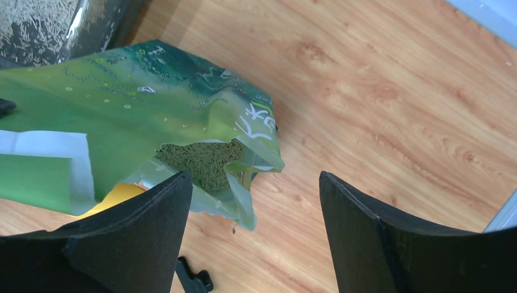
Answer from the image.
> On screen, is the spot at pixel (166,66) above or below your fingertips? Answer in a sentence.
In the image, the spot at pixel (166,66) is above the fingertips.
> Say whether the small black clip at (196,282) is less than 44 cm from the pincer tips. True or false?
true
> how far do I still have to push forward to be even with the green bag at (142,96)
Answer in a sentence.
The along-axis distance from the fingertips to the green bag at (142,96) works out to 2.6 in.
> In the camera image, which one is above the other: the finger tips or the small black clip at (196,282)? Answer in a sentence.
In the camera image, the finger tips are above the small black clip at (196,282).
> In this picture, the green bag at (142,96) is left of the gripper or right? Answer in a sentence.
Relative to my fingers, the green bag at (142,96) is on my left.
